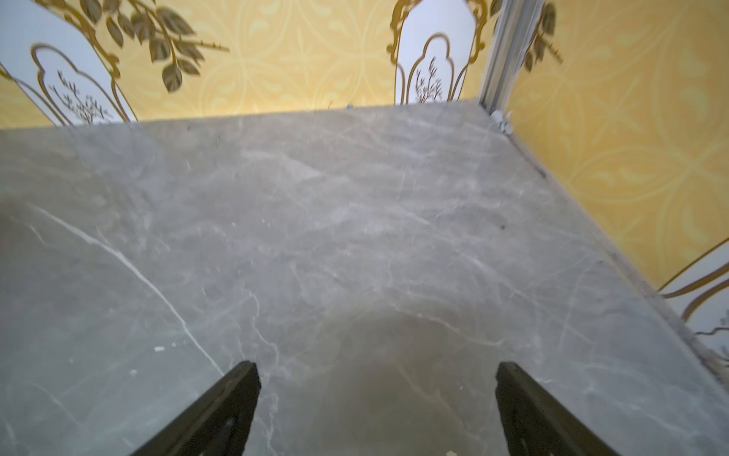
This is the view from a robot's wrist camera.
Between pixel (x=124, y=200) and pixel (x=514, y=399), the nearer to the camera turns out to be pixel (x=514, y=399).
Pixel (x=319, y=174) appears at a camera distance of 33.2cm.
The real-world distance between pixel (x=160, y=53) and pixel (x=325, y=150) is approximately 27.7cm.
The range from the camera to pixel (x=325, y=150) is 37.1cm.
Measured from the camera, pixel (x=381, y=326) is 20.5cm away.
